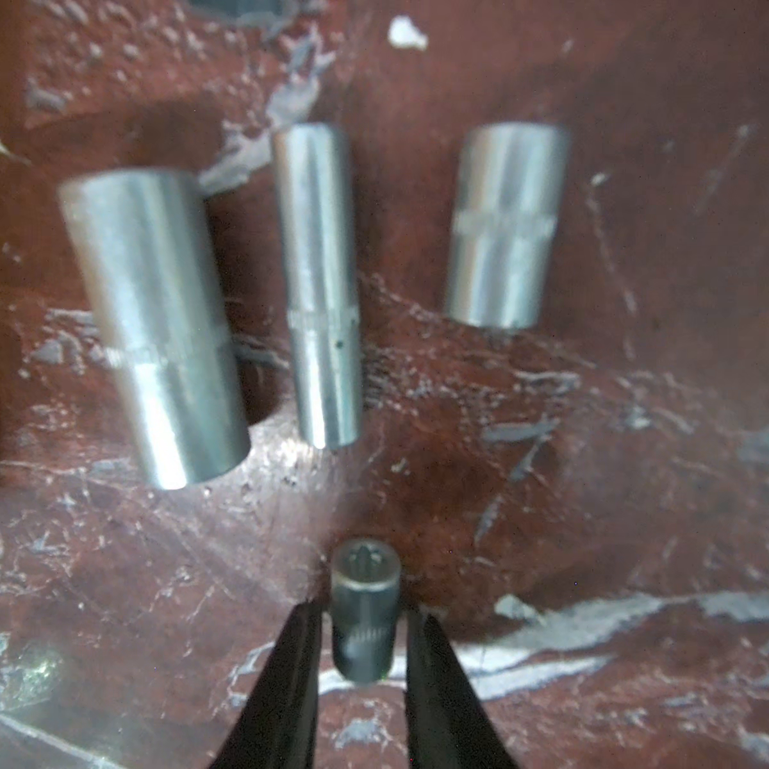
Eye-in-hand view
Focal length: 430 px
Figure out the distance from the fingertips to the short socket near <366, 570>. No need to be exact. About 2 centimetres from the short socket near <366, 570>.
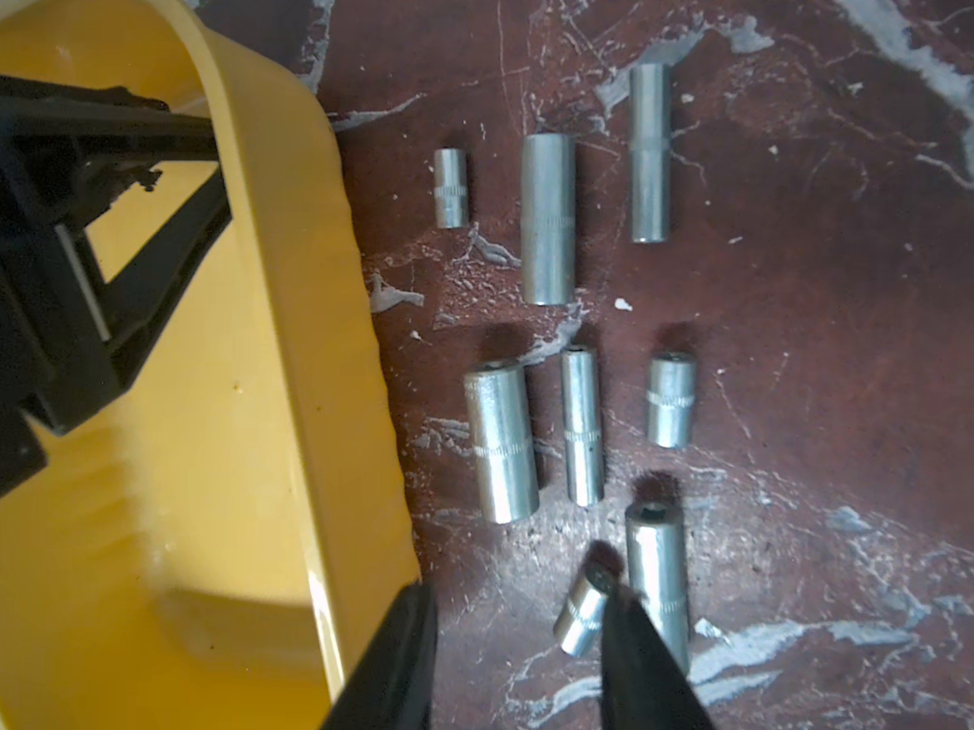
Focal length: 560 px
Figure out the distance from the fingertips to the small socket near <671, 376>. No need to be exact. About 9 centimetres from the small socket near <671, 376>.
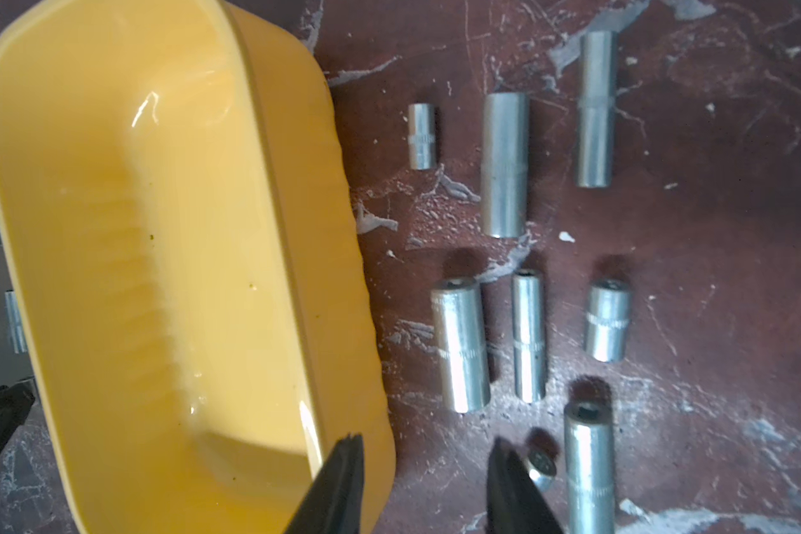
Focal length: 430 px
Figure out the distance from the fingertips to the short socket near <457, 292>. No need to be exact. About 7 centimetres from the short socket near <457, 292>.
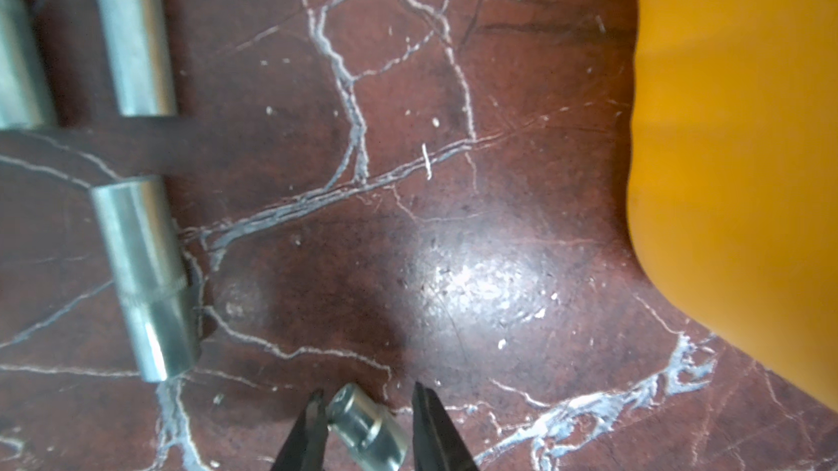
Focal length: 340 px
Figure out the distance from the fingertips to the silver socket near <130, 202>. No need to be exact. About 8 centimetres from the silver socket near <130, 202>.
